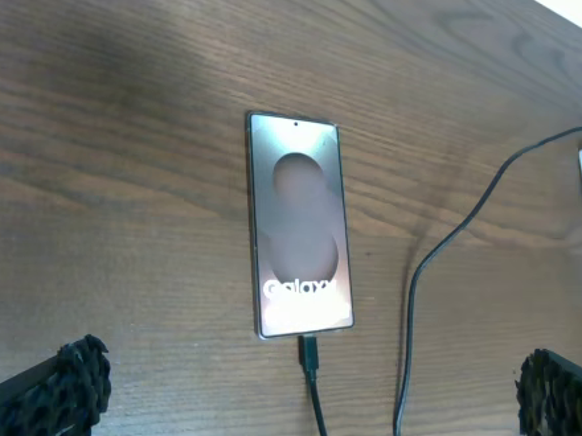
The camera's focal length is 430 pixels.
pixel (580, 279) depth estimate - 49.4 centimeters.
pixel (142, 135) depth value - 28.5 centimeters.
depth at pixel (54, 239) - 25.0 centimeters.
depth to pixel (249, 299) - 29.7 centimeters.
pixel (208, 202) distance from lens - 29.7 centimeters.
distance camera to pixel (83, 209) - 26.0 centimeters.
